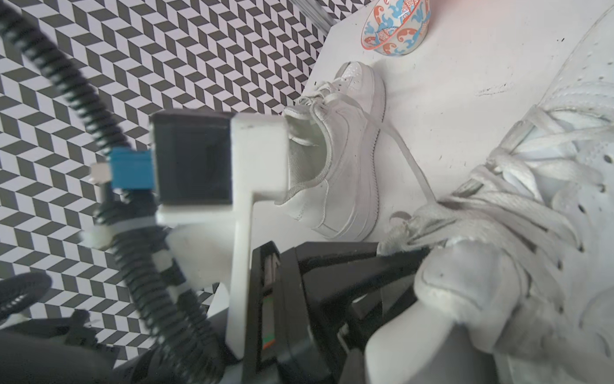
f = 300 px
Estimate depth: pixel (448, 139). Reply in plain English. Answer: The range from the camera to pixel (448, 139) is 29.3 cm.
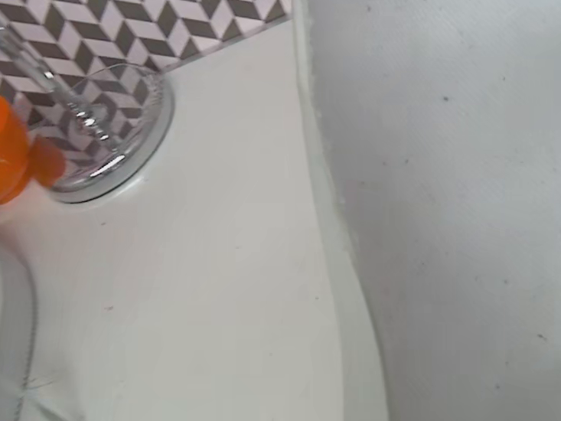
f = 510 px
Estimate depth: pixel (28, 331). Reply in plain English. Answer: The range from the camera to pixel (28, 331) is 39.6 cm.
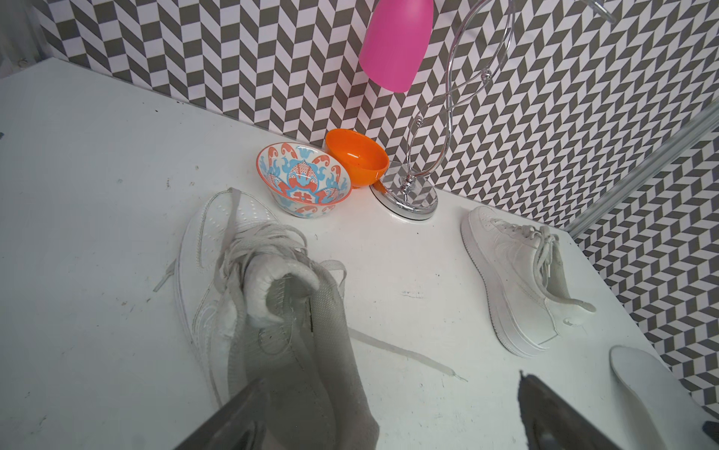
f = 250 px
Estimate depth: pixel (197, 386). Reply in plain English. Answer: The range from the camera to pixel (197, 386) is 20.8 cm.
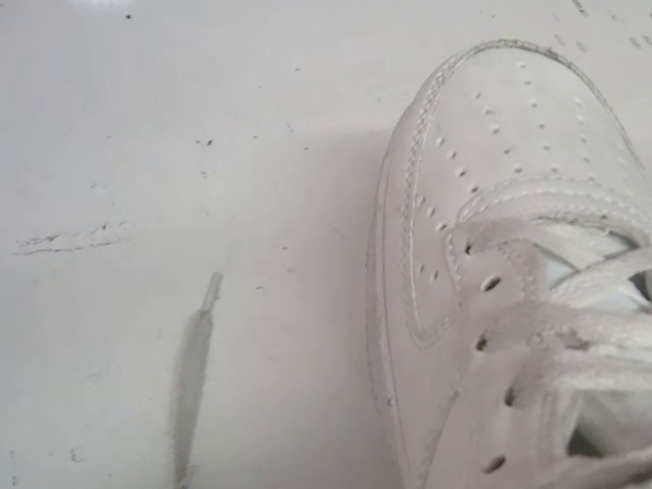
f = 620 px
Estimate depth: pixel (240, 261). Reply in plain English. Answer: The range from the camera to pixel (240, 261) is 24.7 cm.
